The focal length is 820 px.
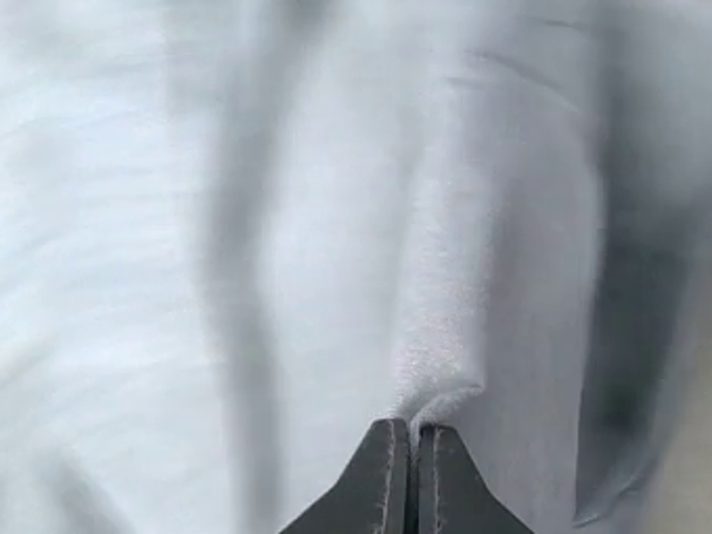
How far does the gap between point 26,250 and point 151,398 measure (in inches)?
2.95

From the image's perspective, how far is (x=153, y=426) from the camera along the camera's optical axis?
302mm

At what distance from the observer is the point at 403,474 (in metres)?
0.113

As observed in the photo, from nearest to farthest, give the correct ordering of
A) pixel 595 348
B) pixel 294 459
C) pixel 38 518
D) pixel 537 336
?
pixel 537 336
pixel 595 348
pixel 294 459
pixel 38 518

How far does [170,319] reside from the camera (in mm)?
300

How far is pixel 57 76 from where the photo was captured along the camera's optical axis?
317 millimetres

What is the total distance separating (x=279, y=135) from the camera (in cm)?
28.9

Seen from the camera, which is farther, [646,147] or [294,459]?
[294,459]

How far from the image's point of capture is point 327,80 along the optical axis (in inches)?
11.16

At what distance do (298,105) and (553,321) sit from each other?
13.0 centimetres

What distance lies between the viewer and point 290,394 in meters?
0.285

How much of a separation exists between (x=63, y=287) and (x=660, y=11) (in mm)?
228

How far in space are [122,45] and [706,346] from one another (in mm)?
227

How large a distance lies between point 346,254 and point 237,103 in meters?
0.065

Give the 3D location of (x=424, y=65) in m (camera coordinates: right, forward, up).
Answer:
(0.022, 0.264, 0.063)

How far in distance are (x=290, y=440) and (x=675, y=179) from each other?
0.154 metres

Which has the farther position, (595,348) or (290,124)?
(290,124)

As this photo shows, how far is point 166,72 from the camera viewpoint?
0.302 metres

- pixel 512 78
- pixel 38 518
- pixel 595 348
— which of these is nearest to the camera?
pixel 512 78

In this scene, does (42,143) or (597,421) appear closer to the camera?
(597,421)

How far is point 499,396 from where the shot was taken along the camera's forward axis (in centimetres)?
16.4

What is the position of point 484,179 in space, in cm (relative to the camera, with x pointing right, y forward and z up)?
(3.0, 18.8, 2.0)

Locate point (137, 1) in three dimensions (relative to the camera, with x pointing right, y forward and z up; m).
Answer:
(-0.076, 0.306, 0.093)
